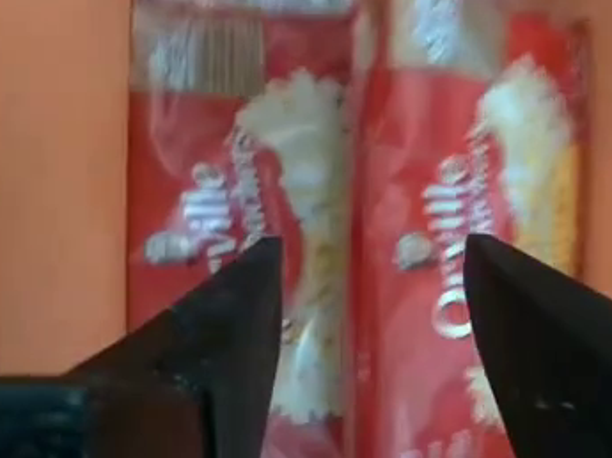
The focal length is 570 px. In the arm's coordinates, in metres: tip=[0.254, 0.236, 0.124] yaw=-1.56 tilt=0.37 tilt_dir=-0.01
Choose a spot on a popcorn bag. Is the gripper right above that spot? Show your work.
Popcorn bag: pixel (240, 39)
Spot straight below the gripper: (351, 225)
Gap right in the image ≈ -0.034 m
Gap up in the image ≈ 0.057 m
Image right, in the arm's axes = (cos(yaw), sin(yaw)) = (cos(-1.56), sin(-1.56)) = (0.011, -1.000)
Image up, in the arm's axes = (-sin(yaw), cos(yaw)) = (1.000, 0.011)
Move = gap right × image right + gap up × image up = -0.034 × (0.011, -1.000) + 0.057 × (1.000, 0.011) = (0.057, 0.035) m
Target = tip + move = (0.254, 0.236) + (0.057, 0.035) = (0.311, 0.271) m
Length of the move = √(0.057² + 0.035²) = 0.067 m
Lined up (within 0.02 m)? 0.067 ≥ 0.02, so no
